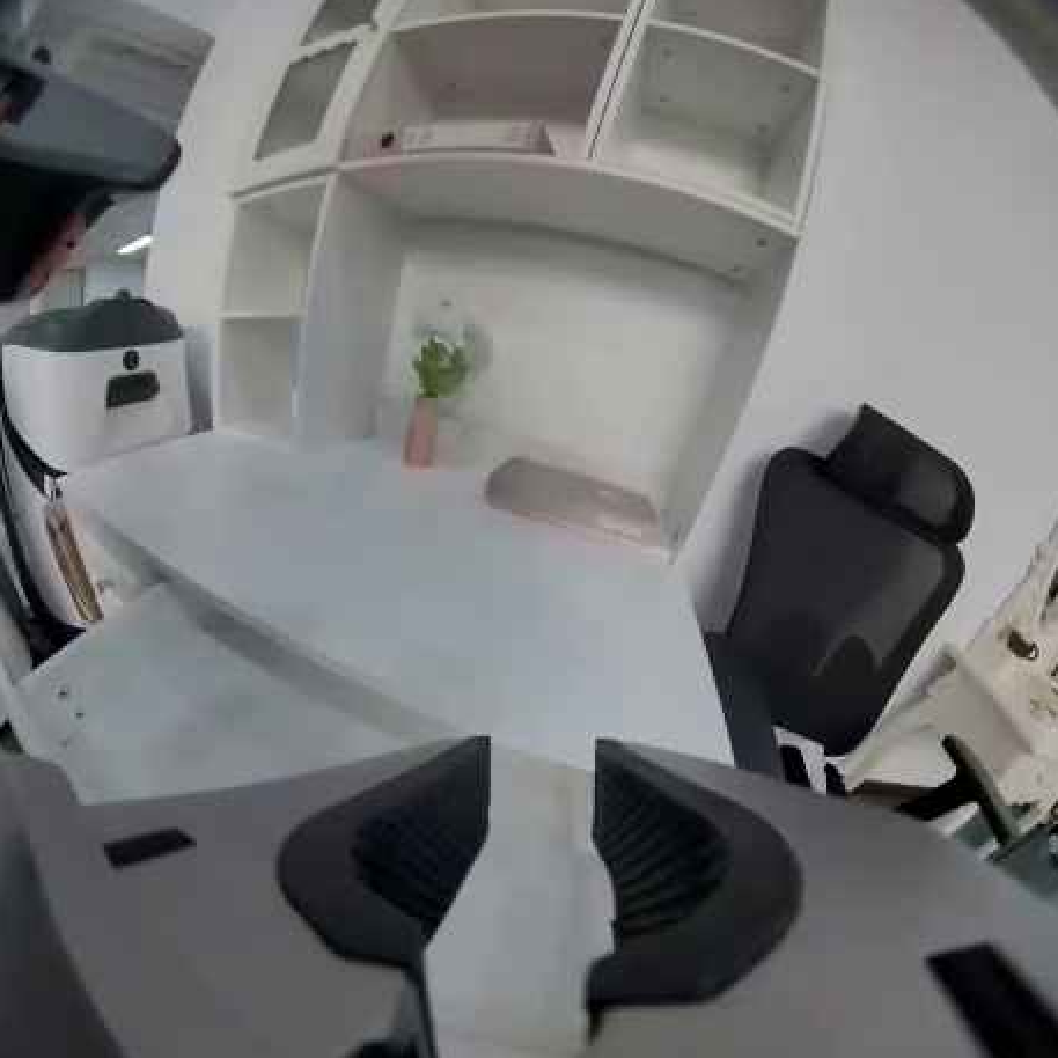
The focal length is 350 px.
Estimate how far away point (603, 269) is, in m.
0.538
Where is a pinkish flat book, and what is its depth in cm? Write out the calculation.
Position in the image: (572, 498)
Opposite edges: (490, 477), (664, 525)
Size in the image = sqrt((664 - 490)**2 + (525 - 477)**2) = 180 px
Physical size ~ 28.9 cm
Depth = focal length * physical size / size in the image = 350 * 28.9 / 180 = 56.2 cm
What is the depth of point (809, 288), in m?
0.455
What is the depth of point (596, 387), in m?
0.649
